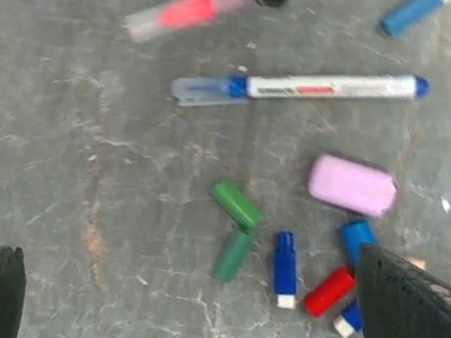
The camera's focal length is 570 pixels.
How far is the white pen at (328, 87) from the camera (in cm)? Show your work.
True span ≈ 13.5 cm
Edge pixels: (172, 92), (427, 84)
Span in the image = √((427 − 172)² + (92 − 84)²) = 255 px
Depth = focal length × true span / span in the image = 570 × 13.5 / 255 = 30.2 cm
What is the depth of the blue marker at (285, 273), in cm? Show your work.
True span ≈ 4.2 cm
Edge pixels: (285, 232), (285, 308)
Span in the image = 308 − 232 = 76 px
Depth = focal length × true span / span in the image = 570 × 4.2 / 76 = 31.5 cm
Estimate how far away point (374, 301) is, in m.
0.133
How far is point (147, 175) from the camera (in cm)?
33.4
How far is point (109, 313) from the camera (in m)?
0.344
